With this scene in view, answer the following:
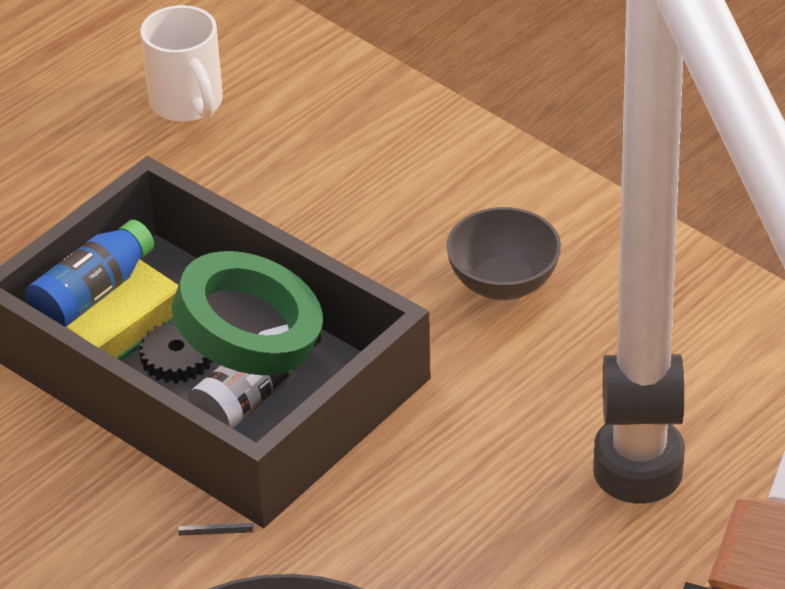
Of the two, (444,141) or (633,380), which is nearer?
(633,380)

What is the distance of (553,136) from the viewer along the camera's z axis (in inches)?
131.31

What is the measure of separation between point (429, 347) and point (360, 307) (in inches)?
2.48

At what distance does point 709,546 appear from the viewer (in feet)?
6.255

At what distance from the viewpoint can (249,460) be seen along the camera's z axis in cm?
188.5

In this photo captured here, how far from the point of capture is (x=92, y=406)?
200.0cm

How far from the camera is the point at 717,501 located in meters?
1.938

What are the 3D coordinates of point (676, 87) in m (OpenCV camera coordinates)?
(0.194, -0.141, 1.751)

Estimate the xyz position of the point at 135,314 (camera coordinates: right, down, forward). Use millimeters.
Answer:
(-205, 16, 2048)

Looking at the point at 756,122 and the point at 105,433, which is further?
the point at 105,433

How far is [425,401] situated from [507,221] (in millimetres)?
194

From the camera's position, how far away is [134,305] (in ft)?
6.744

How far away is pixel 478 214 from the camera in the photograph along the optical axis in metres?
2.120

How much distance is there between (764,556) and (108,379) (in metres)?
0.623

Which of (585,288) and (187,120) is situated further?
(187,120)

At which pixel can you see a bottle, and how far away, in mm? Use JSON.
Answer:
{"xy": [89, 273], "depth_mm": 2026}

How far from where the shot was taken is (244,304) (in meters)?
2.101

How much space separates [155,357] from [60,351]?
0.089 m
